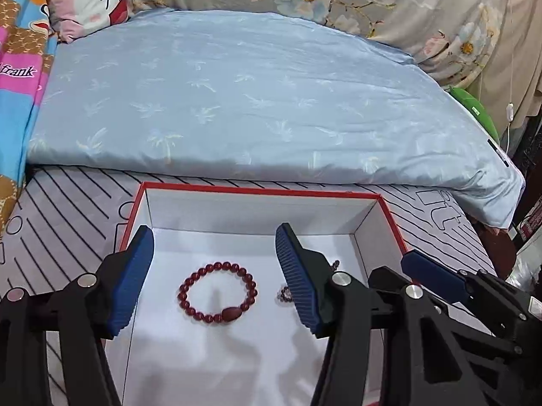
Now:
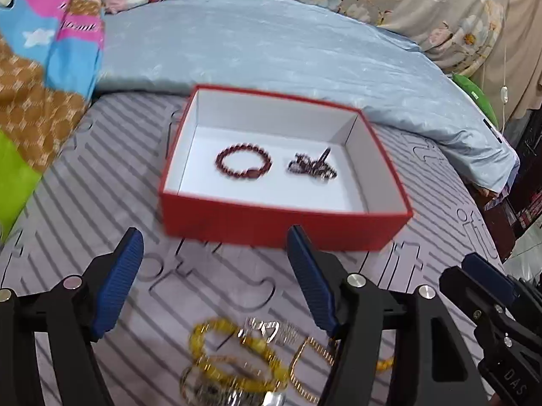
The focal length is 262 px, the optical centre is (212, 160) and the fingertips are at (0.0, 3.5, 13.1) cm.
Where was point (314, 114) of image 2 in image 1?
[316, 206]
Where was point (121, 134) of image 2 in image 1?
[55, 245]
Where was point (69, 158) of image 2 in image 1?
out of view
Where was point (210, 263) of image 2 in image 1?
out of view
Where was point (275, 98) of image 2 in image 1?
[259, 194]
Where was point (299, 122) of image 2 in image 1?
[296, 219]
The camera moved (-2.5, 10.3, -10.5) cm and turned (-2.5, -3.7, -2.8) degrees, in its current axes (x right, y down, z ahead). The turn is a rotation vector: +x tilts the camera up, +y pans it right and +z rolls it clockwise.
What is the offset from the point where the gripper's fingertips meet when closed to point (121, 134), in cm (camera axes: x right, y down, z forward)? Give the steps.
Same point in image 1: (55, 245)
Lens distortion: too large to triangulate
Depth ≈ 33.5 cm
Right of the camera ≈ -12.3 cm
Down from the camera ≈ -3.4 cm
Offset = (right, down, depth) - fingertips = (-12.3, -3.4, 33.5) - (0.0, 3.5, 13.1) = (-12.3, -6.9, 20.4) cm
Between the fingers? no
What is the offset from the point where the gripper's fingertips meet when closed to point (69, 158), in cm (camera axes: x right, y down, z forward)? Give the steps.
Same point in image 1: out of view, so can't triangulate
Depth ≈ 29.5 cm
Right of the camera ≈ -18.1 cm
Down from the camera ≈ -0.2 cm
Offset = (right, down, depth) - fingertips = (-18.1, -0.2, 29.5) - (0.0, 3.5, 13.1) = (-18.1, -3.7, 16.4) cm
Between the fingers? no
